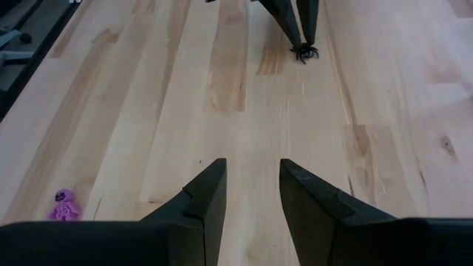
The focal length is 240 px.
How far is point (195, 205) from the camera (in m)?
0.07
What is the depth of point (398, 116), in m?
0.22
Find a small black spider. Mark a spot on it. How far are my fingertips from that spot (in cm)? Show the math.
Where the fingertips would meet: at (257, 174), depth ≈ 10.9 cm
Small black spider: at (306, 51), depth ≈ 27.1 cm
Ahead = object depth - fingertip depth = 27.1 - 10.9 = 16.2 cm
Right of the fingertips ≈ 7.1 cm
Down from the fingertips ≈ -11.0 cm
Straight-line distance = √(ahead² + right² + down²) = √(16.2² + 7.1² + (-11.0)²) = 20.8 cm
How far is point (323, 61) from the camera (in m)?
0.26
